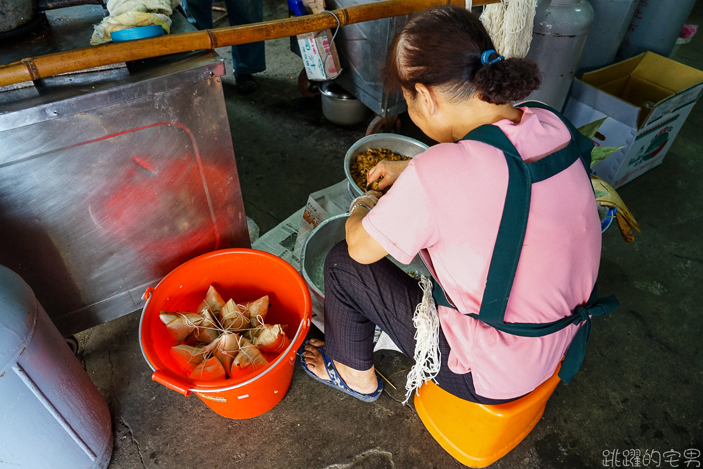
Question: For the surface at (3, 248) and the dark shoe @ (337, 377), whose distance to the camera is larger?
A: the dark shoe @ (337, 377)
B: the surface at (3, 248)
Answer: A

Question: Which is closer to the camera if you compare the stainless steel bowl @ (324, 247) and the surface at (466, 79)?
A: the surface at (466, 79)
B: the stainless steel bowl @ (324, 247)
Answer: A

Question: How far from the camera would you say the surface at (193, 331) is?
A: 125.8 cm
B: 248.5 cm
C: 63.7 cm
D: 32.3 cm
Answer: A

Question: Distance, the surface at (466, 79) to the stainless steel bowl @ (324, 247)?
A: 168.7 cm
B: 76.2 cm
C: 251.0 cm
D: 113.4 cm
Answer: B

